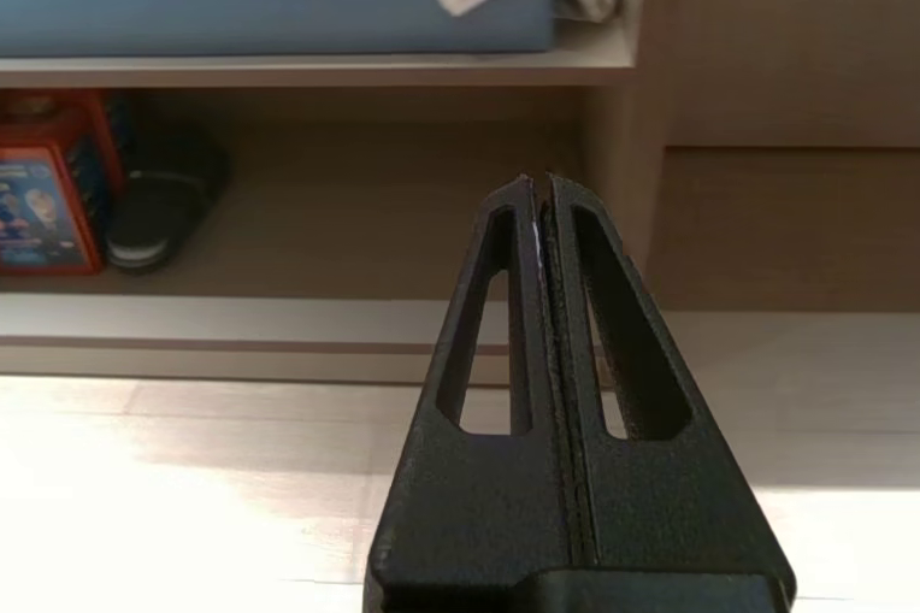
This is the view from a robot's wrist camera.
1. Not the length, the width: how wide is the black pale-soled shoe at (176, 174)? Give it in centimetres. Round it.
11 cm
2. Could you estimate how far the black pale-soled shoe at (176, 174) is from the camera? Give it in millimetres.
1072 mm
